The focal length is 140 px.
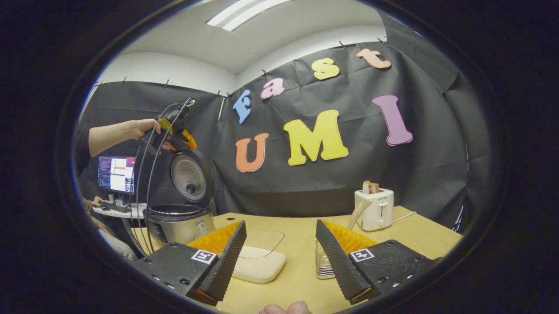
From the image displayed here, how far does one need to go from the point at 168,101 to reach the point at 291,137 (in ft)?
4.521

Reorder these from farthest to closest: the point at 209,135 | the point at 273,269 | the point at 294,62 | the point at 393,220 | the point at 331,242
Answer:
1. the point at 209,135
2. the point at 294,62
3. the point at 393,220
4. the point at 273,269
5. the point at 331,242

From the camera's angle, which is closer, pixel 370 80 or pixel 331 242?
pixel 331 242

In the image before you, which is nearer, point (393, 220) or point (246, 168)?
point (393, 220)

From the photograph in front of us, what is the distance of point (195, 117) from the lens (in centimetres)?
121.9

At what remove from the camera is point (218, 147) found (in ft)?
4.351

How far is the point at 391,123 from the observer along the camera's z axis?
0.538 meters

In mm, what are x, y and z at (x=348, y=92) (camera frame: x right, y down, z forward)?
(416, -522, 671)

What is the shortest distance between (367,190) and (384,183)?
190 millimetres

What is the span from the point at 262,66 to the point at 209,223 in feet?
7.839

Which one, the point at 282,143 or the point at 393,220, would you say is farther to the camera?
the point at 282,143

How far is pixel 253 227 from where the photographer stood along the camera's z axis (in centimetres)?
70.7

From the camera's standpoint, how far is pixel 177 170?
0.525m

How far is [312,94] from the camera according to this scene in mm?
820

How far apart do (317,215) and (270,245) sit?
15.85 inches

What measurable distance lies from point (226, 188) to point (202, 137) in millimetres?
613

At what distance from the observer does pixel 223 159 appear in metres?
1.264

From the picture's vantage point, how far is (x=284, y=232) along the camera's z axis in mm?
604

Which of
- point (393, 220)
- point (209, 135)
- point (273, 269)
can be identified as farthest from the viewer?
point (209, 135)

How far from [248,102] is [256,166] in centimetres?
70.1

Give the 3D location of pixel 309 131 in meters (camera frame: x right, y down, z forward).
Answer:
(0.183, -0.258, 0.822)

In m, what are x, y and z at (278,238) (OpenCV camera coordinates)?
(0.000, 0.324, 0.532)

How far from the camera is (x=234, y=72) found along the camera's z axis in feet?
6.831
